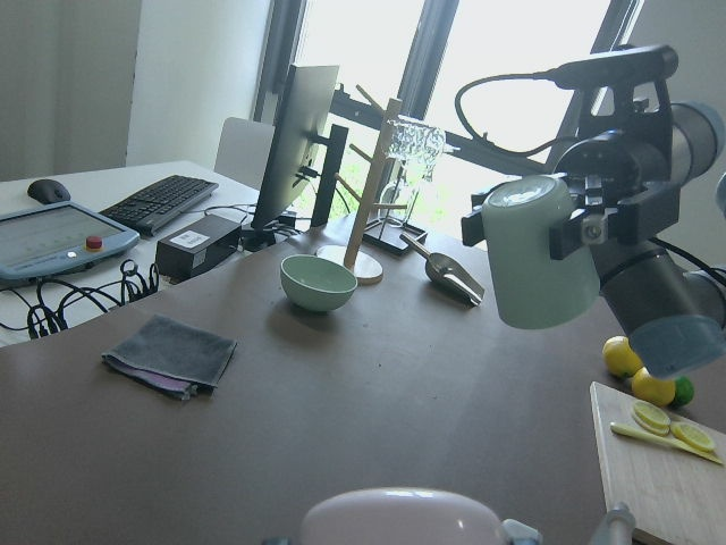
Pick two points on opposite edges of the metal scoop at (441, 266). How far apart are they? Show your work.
Real span ≈ 6.9 cm
Edges: (433, 281), (447, 256)
Span in the image = √((447 − 433)² + (281 − 256)²) = 29 px
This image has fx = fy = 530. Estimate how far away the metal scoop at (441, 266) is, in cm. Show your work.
Depth = focal length × real span / span in the image = 530 × 6.9 / 29 = 126.1 cm
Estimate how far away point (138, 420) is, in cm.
60.7
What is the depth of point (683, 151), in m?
0.438
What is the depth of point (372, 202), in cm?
104.2
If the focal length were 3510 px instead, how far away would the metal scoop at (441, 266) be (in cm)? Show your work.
Depth = focal length × real span / span in the image = 3510 × 6.9 / 29 = 835.1 cm
